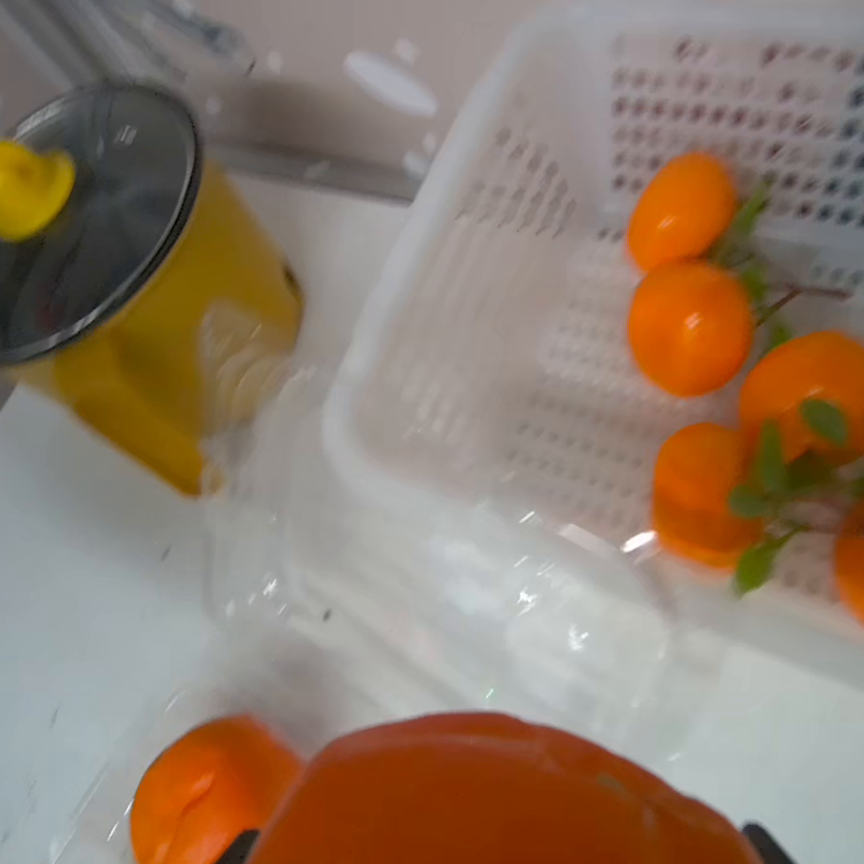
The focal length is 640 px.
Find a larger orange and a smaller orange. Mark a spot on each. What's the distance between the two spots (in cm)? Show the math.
Larger orange: pixel (825, 364), depth ≈ 26.6 cm
Smaller orange: pixel (686, 206), depth ≈ 31.4 cm
Offset across the image ≈ 9.3 cm
Depth offset = 31.4 - 26.6 = 4.8 cm
Distance = √(offset across the image² + depth offset²) = √(9.3² + 4.8²) = 10.5 cm
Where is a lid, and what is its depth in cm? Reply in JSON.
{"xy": [57, 229], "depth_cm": 31.9}
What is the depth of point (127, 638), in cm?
38.2
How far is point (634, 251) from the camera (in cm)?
33.3
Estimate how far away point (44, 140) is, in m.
0.35
